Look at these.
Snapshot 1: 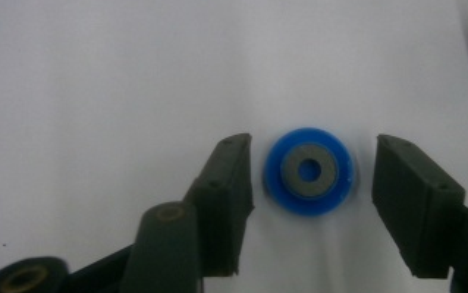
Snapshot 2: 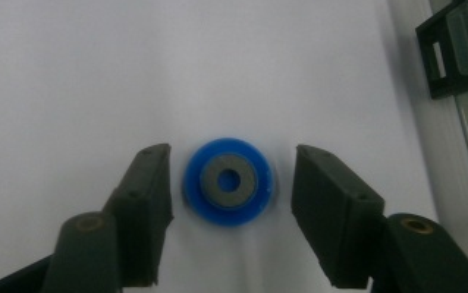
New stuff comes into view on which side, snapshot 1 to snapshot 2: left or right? right
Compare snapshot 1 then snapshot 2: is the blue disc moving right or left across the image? left
